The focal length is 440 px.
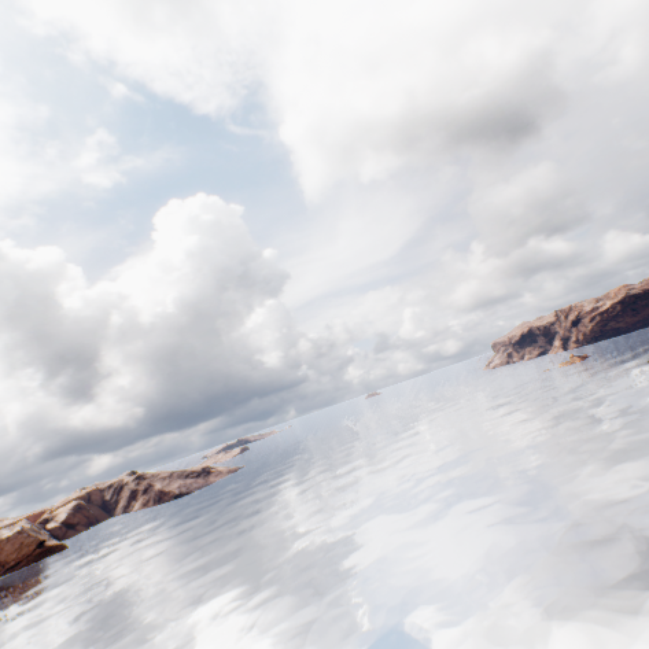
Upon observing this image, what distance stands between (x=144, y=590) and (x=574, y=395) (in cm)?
6427

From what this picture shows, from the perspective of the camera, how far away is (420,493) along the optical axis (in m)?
46.0

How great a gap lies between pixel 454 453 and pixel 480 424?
1625cm

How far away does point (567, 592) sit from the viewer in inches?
817

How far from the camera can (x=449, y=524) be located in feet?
113

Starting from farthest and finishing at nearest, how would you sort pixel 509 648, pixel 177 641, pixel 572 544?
pixel 177 641
pixel 572 544
pixel 509 648

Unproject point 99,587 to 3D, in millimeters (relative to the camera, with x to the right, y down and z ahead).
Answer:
(-26852, 32176, 56005)

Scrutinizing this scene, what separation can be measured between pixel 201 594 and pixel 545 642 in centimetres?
3165

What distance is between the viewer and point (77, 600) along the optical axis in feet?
177

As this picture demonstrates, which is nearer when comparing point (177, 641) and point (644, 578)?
point (644, 578)

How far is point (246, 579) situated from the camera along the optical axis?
39626 mm

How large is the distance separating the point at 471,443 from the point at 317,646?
41.6 metres

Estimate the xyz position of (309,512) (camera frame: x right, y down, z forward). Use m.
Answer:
(-1.56, 23.71, 55.23)

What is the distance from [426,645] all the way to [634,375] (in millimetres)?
64595

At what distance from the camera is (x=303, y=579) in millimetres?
34775

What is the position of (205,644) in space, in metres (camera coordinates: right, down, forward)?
(-7.77, 21.49, 30.23)

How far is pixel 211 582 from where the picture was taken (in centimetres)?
4235

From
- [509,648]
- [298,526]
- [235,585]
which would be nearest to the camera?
[509,648]

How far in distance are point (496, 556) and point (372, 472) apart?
39.2m

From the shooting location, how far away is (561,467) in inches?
1495

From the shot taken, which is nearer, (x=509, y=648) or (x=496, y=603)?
(x=509, y=648)

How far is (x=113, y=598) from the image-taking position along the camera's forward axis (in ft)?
161

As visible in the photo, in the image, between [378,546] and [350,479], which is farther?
[350,479]
